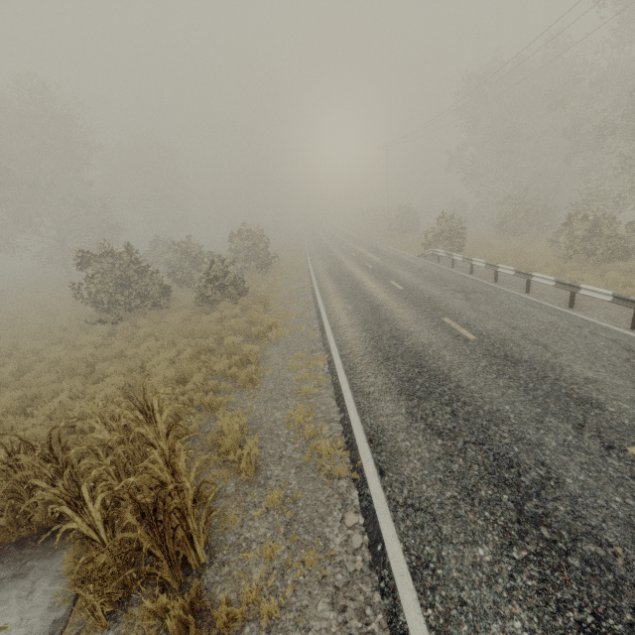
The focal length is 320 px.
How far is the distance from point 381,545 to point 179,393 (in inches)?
228

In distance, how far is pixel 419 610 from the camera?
308cm

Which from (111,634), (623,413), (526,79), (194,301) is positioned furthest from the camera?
(526,79)

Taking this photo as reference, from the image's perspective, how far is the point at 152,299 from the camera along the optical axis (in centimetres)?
1477

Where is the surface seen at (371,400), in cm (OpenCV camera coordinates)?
(110, 168, 644)

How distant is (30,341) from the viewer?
42.1ft

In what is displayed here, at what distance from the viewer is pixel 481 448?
4.80 meters

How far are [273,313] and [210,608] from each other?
10.8 metres

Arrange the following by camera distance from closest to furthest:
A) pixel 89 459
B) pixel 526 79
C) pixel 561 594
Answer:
pixel 561 594 → pixel 89 459 → pixel 526 79

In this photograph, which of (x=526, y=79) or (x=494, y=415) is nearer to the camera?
(x=494, y=415)

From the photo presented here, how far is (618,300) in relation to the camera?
8453mm

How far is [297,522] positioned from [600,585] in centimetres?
324

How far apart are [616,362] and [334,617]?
720cm

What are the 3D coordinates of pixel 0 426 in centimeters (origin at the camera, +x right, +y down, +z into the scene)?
(-730, 250, 732)

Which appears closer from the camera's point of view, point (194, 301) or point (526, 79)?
point (194, 301)

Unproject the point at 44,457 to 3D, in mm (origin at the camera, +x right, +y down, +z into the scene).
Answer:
(-3847, 1976, 4469)

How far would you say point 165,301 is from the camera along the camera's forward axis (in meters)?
15.8

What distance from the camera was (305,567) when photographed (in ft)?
12.3

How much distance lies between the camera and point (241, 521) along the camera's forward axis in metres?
4.41

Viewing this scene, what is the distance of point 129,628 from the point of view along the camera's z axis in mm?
3371

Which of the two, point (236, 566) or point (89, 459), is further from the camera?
point (89, 459)
